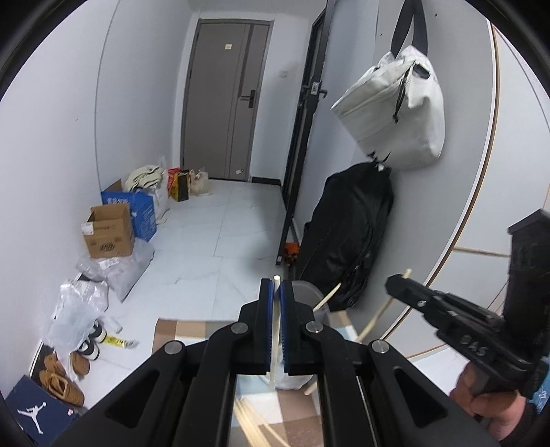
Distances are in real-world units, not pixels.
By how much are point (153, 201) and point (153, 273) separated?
0.520 m

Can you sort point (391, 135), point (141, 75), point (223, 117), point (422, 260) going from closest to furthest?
point (391, 135) < point (422, 260) < point (141, 75) < point (223, 117)

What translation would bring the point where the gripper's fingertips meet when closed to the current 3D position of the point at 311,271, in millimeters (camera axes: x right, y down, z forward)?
(106, 70, 472)

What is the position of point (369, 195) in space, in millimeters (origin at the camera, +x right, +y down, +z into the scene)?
(222, -92, 457)

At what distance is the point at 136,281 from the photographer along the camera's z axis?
0.934m

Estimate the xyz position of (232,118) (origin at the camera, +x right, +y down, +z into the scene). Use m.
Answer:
(-0.473, -1.297, 2.077)

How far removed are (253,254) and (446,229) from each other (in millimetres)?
1145

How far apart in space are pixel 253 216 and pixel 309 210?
63.5 centimetres

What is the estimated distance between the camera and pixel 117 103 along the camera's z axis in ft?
2.851

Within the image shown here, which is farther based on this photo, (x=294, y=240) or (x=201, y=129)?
(x=201, y=129)

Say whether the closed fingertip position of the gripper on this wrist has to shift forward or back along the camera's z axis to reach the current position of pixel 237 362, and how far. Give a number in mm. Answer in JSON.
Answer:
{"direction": "back", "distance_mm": 67}

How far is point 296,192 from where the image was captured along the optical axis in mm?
1044

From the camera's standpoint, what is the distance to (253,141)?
225.0 cm

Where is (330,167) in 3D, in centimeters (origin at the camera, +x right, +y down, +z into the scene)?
(27.2, -32.3, 96.6)

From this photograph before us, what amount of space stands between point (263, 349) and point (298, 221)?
1462 mm

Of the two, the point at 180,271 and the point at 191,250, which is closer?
the point at 180,271

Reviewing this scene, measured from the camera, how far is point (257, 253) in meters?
1.351

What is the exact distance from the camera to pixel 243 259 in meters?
1.285

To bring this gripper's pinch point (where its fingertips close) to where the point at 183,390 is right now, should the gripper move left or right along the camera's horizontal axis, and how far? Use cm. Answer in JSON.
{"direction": "left", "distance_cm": 3.1}

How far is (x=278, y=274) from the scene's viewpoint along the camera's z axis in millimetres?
1217

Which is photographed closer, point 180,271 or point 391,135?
point 391,135

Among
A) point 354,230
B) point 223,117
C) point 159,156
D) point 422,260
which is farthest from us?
point 223,117

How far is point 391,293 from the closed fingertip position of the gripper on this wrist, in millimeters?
102

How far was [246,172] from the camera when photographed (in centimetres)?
245.2

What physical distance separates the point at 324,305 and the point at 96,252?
1.130 meters

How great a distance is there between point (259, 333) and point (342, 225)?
0.453 m

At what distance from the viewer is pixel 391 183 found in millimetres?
486
